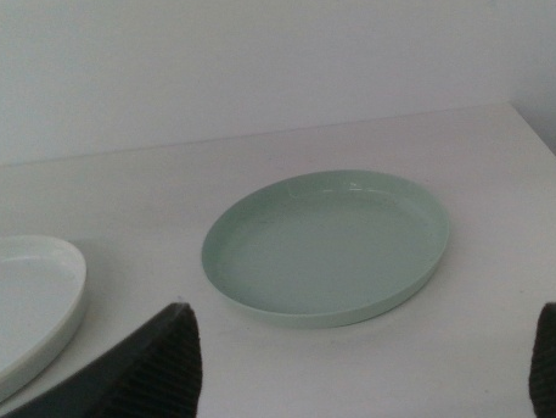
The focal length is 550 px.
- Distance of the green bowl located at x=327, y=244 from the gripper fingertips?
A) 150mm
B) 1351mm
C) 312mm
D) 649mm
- C
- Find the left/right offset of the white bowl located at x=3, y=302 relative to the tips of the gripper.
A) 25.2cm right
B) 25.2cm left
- B
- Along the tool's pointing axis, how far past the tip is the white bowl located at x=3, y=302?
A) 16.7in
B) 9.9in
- B
